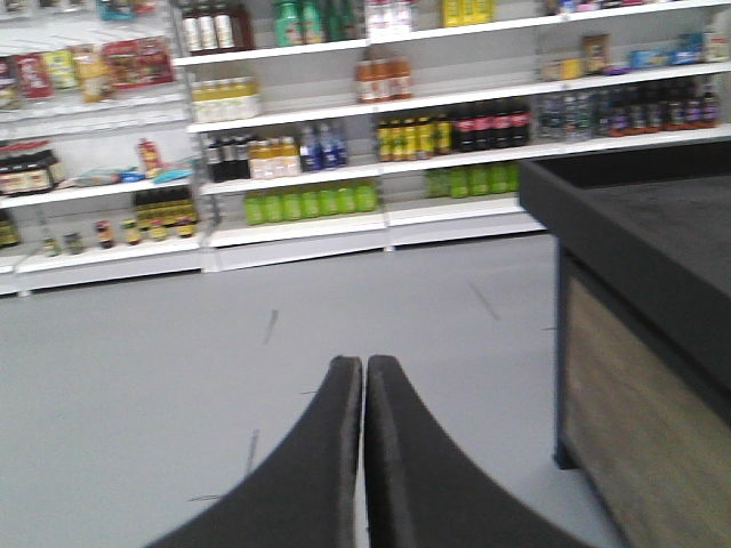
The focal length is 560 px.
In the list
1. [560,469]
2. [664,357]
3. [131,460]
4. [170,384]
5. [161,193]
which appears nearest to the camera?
[664,357]

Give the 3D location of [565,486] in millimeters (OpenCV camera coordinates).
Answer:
(467, 529, 1307)

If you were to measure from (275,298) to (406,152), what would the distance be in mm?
984

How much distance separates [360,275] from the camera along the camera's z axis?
257.8 centimetres

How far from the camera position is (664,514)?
0.88 meters

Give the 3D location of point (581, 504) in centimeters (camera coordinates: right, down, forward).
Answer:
(48.5, 54.6, 125.7)

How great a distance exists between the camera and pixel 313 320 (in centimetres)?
221.1

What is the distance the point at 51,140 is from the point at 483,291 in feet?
7.56

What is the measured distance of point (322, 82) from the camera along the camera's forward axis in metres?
2.90

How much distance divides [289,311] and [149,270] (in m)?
0.90

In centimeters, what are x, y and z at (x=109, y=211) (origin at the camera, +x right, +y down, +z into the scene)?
(-135.8, -24.3, 305.6)

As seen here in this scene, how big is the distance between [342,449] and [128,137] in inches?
125.59

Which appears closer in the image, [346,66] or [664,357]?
[664,357]

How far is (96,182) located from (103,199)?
314mm

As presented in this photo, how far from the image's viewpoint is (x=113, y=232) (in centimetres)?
298.7

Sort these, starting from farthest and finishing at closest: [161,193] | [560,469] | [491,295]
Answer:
[161,193] → [491,295] → [560,469]

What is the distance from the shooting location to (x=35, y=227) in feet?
10.04

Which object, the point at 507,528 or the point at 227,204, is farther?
the point at 227,204

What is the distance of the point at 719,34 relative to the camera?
2754 millimetres

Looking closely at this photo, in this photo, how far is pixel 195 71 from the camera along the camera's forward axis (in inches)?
111.23

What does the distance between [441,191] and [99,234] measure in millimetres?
1753

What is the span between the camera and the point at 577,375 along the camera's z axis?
3.885 feet

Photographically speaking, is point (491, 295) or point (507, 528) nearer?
point (507, 528)
